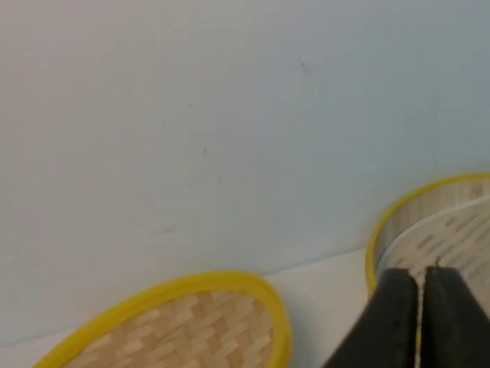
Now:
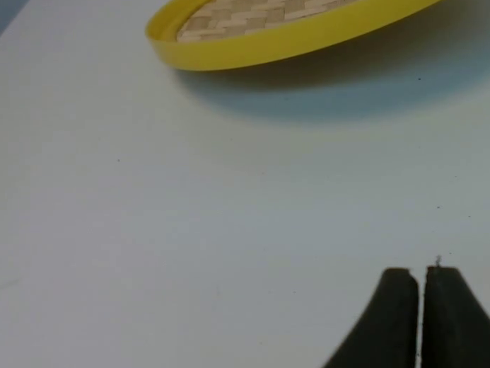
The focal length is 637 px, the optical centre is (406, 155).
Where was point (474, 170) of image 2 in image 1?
out of view
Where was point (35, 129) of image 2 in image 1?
out of view
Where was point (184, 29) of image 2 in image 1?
out of view
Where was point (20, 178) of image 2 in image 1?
out of view
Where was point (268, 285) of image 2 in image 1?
out of view
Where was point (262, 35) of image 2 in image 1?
out of view
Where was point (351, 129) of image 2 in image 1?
out of view
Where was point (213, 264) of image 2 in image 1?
out of view
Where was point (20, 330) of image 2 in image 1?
out of view
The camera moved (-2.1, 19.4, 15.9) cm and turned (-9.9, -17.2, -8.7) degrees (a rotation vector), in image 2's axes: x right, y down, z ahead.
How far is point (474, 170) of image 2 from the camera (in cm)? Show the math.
Match in image 1: out of view, so can't triangulate
Estimated depth ≈ 33.4 cm
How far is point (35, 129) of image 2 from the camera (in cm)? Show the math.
Match in image 1: out of view, so can't triangulate
Estimated depth ≈ 39.9 cm
